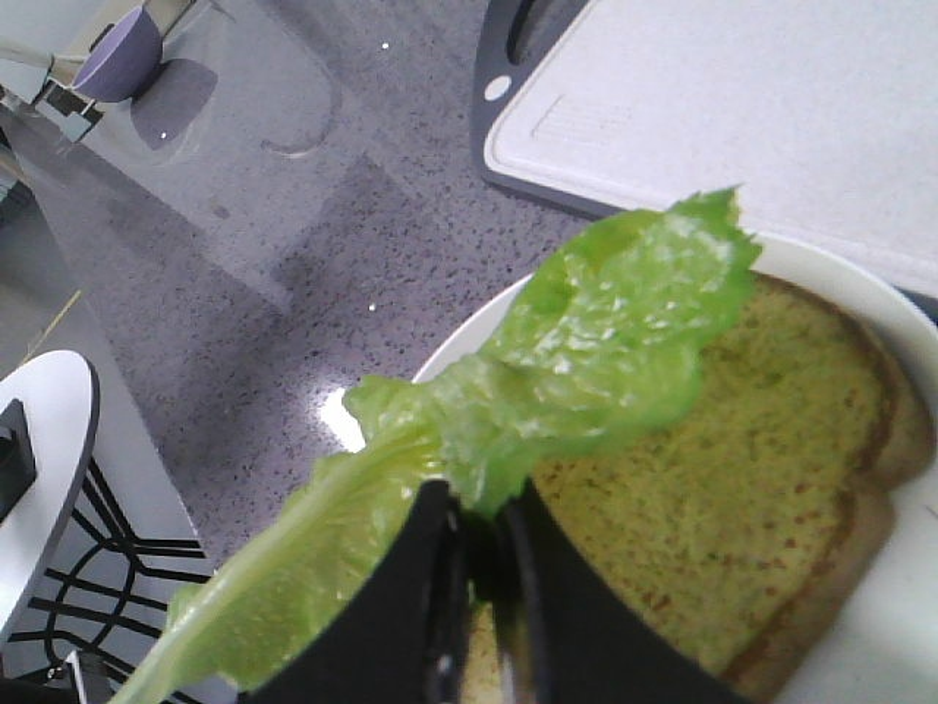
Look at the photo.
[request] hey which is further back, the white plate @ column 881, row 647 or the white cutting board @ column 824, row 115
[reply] The white cutting board.
